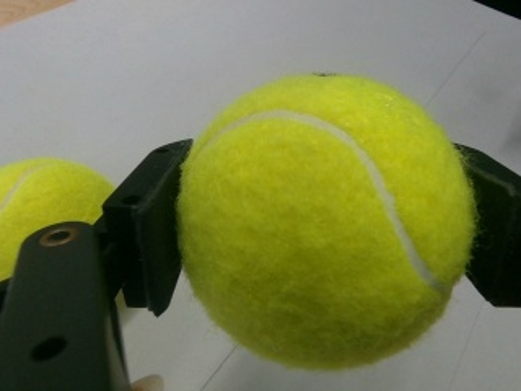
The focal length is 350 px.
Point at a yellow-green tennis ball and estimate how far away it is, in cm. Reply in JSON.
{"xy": [326, 204], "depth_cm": 5.0}
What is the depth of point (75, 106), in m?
0.23
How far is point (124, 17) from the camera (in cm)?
30.2
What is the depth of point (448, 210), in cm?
5.6
